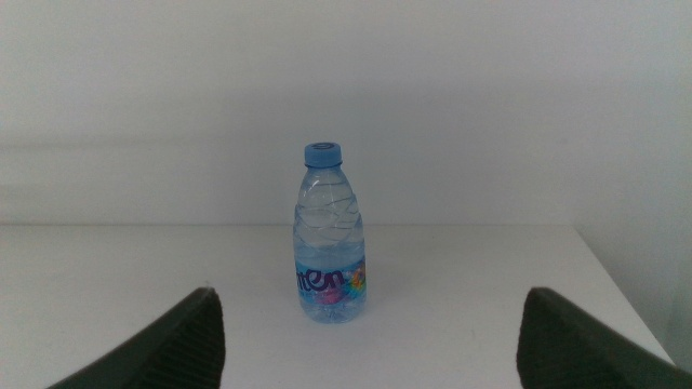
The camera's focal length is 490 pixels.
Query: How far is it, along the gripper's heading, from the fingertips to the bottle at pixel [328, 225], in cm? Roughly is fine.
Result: 29 cm.
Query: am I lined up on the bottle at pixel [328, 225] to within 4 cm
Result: No.
